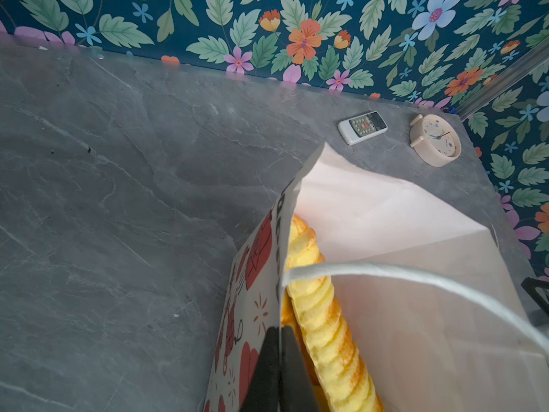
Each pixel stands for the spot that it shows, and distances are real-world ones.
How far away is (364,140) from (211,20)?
374mm

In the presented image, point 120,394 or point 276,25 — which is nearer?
point 120,394

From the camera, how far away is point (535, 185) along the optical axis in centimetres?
58.1

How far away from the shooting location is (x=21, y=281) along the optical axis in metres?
0.267

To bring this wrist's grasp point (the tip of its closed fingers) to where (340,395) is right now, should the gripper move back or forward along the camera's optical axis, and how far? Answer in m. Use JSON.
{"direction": "forward", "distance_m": 0.031}

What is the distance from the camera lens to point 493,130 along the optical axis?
0.662 metres

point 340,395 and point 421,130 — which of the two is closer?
point 340,395

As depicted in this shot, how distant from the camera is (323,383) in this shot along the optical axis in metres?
0.125

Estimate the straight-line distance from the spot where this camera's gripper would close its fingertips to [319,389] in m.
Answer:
0.059

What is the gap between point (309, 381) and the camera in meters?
0.065

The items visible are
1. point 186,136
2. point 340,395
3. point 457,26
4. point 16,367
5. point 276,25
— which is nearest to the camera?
point 340,395

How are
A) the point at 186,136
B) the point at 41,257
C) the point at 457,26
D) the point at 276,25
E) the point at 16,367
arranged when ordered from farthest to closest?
the point at 457,26
the point at 276,25
the point at 186,136
the point at 41,257
the point at 16,367

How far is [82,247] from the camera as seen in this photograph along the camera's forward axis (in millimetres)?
294

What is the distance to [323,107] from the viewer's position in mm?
521

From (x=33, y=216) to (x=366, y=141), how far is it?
58.1cm

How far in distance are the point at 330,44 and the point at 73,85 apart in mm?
466

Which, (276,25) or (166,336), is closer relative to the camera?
(166,336)

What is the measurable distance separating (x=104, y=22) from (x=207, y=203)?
13.01 inches

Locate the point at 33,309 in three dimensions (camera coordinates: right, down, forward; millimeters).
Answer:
(-267, 108, 261)

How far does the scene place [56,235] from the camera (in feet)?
0.956

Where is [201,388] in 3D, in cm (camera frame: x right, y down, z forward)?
(-8.7, 20.7, 27.8)

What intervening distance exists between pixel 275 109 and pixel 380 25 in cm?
26.4

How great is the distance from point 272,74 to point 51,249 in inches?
18.93

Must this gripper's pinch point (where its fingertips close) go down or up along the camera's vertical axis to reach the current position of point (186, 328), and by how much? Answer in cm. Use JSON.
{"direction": "down", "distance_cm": 9.5}

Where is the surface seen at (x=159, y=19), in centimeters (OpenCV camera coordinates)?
(-19.3, -29.5, 39.7)

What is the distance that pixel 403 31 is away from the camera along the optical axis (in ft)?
1.565

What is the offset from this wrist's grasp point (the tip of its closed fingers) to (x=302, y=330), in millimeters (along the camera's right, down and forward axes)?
(13, 14, 35)
